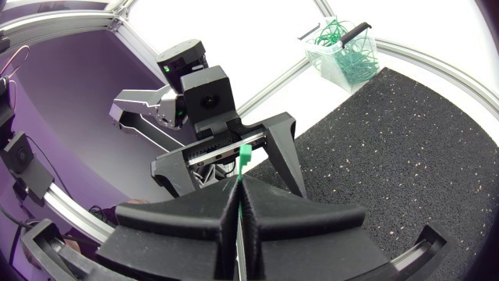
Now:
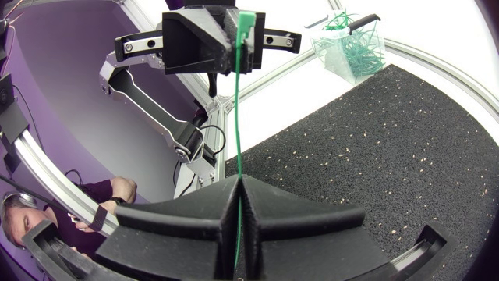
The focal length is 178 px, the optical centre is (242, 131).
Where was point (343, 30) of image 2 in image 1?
[336, 45]
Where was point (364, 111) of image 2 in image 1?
[361, 120]
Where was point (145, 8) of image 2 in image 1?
[140, 34]
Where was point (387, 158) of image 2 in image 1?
[384, 165]
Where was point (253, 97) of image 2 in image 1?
[256, 110]
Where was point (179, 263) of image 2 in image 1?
on the gripper
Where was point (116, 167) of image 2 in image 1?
[130, 190]
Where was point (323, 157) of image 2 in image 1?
[326, 169]
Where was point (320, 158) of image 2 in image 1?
[323, 170]
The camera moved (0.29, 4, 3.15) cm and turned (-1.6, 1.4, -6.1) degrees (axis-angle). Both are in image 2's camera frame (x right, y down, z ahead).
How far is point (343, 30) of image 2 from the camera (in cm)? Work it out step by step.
In image 1: (336, 45)
Lens distortion: too large to triangulate
Depth by eye: about 30.0 cm
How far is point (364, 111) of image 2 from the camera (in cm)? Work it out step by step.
In image 1: (361, 120)
Lens distortion: too large to triangulate
Depth by eye: about 32.8 cm
